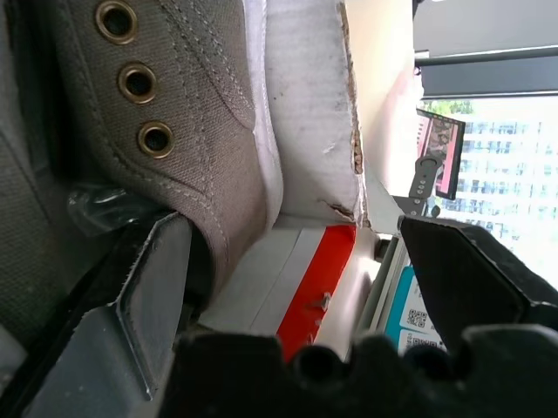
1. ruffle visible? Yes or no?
No
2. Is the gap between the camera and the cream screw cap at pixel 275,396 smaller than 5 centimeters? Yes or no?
The camera can't see the cream screw cap from here.
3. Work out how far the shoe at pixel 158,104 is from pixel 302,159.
approx 6.7 centimeters
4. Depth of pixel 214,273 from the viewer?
Close to 10.9 centimeters.
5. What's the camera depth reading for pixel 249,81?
Close to 10.5 centimeters.
